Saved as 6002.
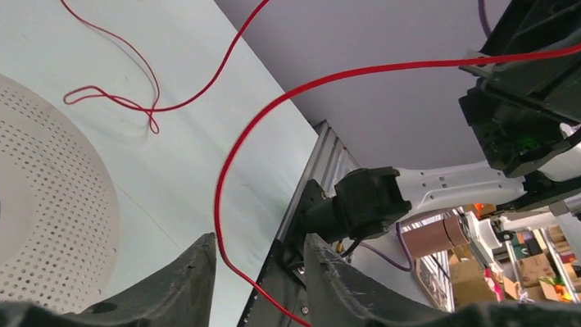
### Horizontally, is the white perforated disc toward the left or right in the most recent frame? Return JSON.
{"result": "left"}

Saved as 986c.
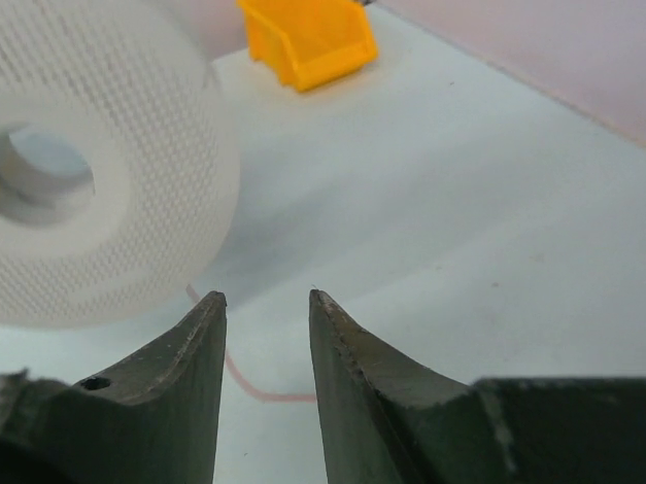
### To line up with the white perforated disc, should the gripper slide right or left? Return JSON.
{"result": "left"}

